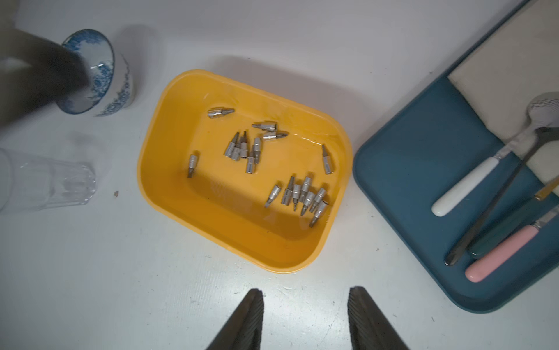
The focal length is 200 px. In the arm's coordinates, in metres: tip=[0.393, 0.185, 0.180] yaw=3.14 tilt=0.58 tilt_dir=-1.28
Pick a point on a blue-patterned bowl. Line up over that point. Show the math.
Blue-patterned bowl: pixel (105, 96)
Spot straight below the gripper: (312, 234)
Error right in the image ≈ -0.296 m
Error up in the image ≈ 0.178 m
Image right, in the arm's axes = (cos(yaw), sin(yaw)) = (cos(3.14), sin(3.14)) = (-1.000, 0.002)
Image up, in the arm's axes = (-sin(yaw), cos(yaw)) = (-0.002, -1.000)
Move = error right * image right + error up * image up = -0.296 * (-1.000, 0.002) + 0.178 * (-0.002, -1.000) = (0.296, -0.179) m
Goal = tip + move = (0.393, 0.185) + (0.296, -0.179) = (0.689, 0.006) m
Length of the move = sqrt(0.296^2 + (-0.179)^2) = 0.346 m
Lined up before moving (within 0.02 m)? 0.346 >= 0.02, so no
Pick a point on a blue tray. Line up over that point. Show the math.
Blue tray: pixel (435, 140)
Spot straight below the gripper: (312, 234)
Error right in the image ≈ 0.149 m
Error up in the image ≈ 0.110 m
Image right, in the arm's axes = (cos(yaw), sin(yaw)) = (cos(3.14), sin(3.14)) = (-1.000, 0.002)
Image up, in the arm's axes = (-sin(yaw), cos(yaw)) = (-0.002, -1.000)
Move = error right * image right + error up * image up = 0.149 * (-1.000, 0.002) + 0.110 * (-0.002, -1.000) = (-0.149, -0.110) m
Goal = tip + move = (0.393, 0.185) + (-0.149, -0.110) = (0.244, 0.075) m
Length of the move = sqrt((-0.149)^2 + (-0.110)^2) = 0.185 m
Lined up before moving (within 0.02 m)? 0.185 >= 0.02, so no
